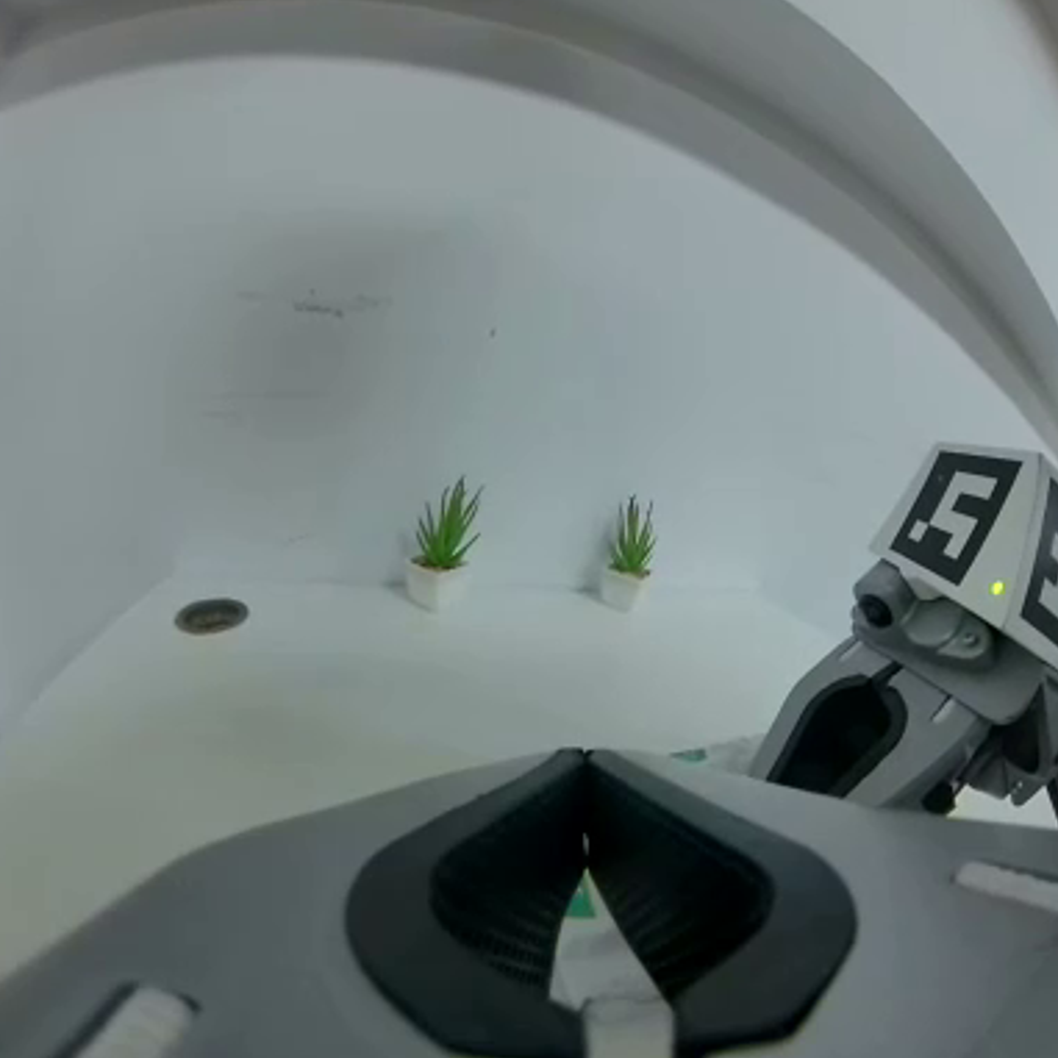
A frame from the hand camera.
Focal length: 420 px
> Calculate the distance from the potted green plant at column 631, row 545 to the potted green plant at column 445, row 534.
218 millimetres
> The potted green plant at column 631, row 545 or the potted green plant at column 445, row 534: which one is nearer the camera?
The potted green plant at column 445, row 534
